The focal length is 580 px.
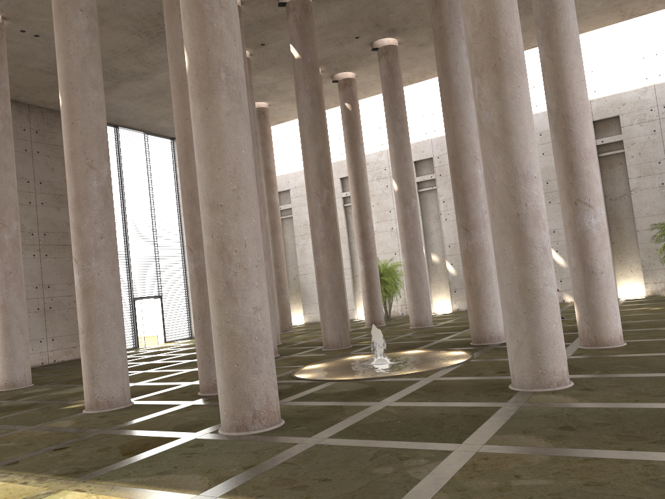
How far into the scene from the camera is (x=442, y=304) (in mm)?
27245

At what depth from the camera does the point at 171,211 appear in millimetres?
29694

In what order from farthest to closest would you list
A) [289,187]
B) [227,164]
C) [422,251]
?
[289,187] > [422,251] > [227,164]

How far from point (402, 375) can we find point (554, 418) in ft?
13.9

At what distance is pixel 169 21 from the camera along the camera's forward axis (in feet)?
37.2

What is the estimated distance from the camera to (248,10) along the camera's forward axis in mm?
17717

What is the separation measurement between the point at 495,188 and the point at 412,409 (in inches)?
131

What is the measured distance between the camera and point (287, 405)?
29.5ft

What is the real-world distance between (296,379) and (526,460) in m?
6.83

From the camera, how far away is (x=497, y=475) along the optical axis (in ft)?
16.0

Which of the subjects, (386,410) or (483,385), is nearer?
(386,410)

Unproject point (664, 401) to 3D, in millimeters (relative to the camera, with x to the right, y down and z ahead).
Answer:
(3840, 1756, 6671)

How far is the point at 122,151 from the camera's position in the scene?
2713 cm

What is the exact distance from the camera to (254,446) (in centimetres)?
673

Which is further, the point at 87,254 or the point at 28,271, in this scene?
the point at 28,271

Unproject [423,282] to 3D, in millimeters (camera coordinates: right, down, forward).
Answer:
(3217, 1188, 20449)

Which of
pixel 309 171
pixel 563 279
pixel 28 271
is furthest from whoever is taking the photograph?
pixel 563 279

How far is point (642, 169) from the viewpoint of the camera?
74.9ft

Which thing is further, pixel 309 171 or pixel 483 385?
pixel 309 171

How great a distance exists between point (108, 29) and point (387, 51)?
31.1 ft

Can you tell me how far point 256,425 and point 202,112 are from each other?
13.7 ft

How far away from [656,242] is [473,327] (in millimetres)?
11413

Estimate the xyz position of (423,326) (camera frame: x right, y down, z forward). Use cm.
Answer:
(319, 271, 2031)
